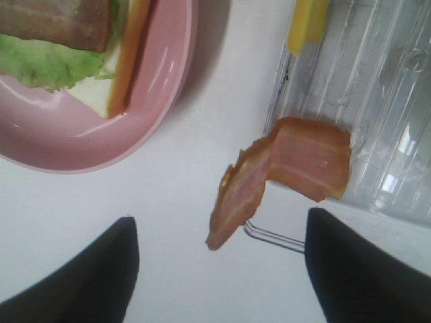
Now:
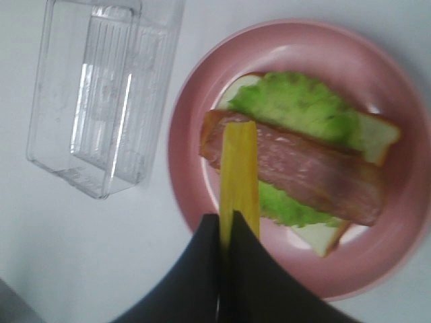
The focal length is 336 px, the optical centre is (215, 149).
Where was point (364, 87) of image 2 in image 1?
out of view
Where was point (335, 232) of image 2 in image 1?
[113, 86]
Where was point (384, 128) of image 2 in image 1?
out of view
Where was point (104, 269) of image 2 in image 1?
out of view
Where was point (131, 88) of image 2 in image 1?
out of view
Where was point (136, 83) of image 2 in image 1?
out of view
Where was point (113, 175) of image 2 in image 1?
out of view
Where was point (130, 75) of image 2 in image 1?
out of view
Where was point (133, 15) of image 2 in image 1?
out of view
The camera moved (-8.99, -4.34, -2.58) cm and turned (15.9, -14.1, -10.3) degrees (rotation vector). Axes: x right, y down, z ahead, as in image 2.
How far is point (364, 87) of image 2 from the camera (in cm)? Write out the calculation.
Match in image 1: out of view, so can't triangulate
Estimated depth ≈ 23.5 cm
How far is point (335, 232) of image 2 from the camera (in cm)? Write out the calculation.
Match in image 1: (113, 86)
Lens distortion: small
Without the rotation = (113, 86) rotated by (-15.9, 14.1, 10.3) degrees = (204, 172)
Disparity in x = 204 − 335 = -131 px
Pixels from centre = 204 − 215 = -11 px
Depth = (focal length × move right − pixels from centre × move ahead) / disparity = (336 × (-8.99) − (-11) × (-2.58)) / (-131) = (-3020.64 − 28.38) / (-131) = -3049.02 / (-131) = 23.3 cm
